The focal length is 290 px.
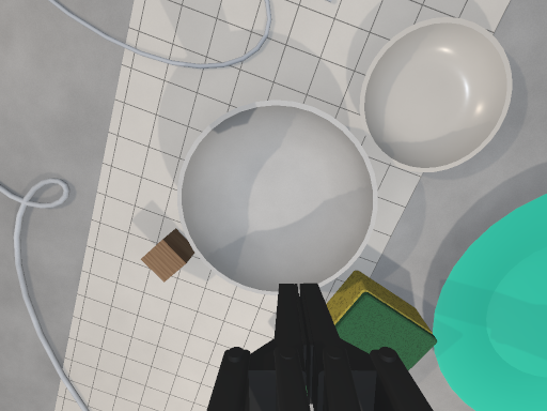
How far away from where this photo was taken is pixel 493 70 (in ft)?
0.596

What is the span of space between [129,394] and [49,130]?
25.5cm

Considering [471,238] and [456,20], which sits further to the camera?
[471,238]

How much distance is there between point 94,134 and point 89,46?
0.201 feet

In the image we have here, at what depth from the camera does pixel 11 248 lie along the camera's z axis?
257 millimetres

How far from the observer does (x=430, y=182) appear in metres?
0.217

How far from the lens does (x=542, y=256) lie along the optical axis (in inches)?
8.70

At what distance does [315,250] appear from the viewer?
220 mm

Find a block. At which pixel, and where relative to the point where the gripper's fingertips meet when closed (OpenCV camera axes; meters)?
(169,255), offset (-0.089, -0.009, 0.085)

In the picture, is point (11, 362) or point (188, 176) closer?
point (188, 176)

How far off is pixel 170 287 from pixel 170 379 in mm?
99

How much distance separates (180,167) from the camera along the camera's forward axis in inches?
8.92

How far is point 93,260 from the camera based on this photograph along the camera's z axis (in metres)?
0.253

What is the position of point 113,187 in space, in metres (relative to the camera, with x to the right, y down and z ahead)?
(-0.128, -0.014, 0.235)

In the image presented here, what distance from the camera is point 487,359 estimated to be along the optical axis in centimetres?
24.3

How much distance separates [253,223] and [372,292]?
0.331 feet

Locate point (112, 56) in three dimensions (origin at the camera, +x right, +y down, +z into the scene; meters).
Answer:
(-0.115, -0.107, 0.210)

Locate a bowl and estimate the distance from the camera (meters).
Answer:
[277, 196], 0.223 meters

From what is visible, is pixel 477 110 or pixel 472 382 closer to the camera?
pixel 477 110
